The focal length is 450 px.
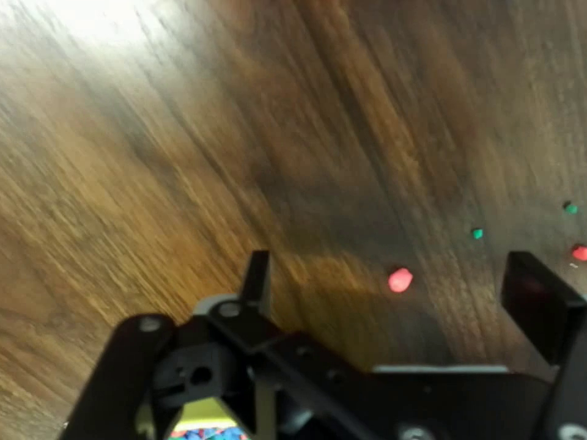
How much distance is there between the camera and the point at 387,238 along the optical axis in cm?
18.6

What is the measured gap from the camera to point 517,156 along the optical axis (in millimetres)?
169

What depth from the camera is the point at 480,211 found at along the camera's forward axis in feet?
0.59

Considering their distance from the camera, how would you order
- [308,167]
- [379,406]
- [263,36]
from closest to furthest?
1. [379,406]
2. [263,36]
3. [308,167]

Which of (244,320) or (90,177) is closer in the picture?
(244,320)

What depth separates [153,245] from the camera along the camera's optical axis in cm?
18.7

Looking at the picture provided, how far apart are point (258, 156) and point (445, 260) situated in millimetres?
92

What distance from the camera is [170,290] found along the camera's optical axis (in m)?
0.20

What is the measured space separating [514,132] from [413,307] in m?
0.09

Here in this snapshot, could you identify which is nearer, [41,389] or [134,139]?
[134,139]

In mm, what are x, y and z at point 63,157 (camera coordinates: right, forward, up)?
(-84, 166, 23)

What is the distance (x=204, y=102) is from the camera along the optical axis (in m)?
0.16

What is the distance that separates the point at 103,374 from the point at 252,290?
4.7 cm

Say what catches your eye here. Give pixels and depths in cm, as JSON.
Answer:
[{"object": "dark brown round table", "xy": [92, 183], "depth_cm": 17.2}]

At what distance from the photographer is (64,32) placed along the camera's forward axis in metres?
0.14

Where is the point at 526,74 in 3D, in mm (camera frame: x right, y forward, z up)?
(81, 154, 50)

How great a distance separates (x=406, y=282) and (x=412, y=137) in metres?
0.06

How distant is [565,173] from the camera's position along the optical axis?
173 mm
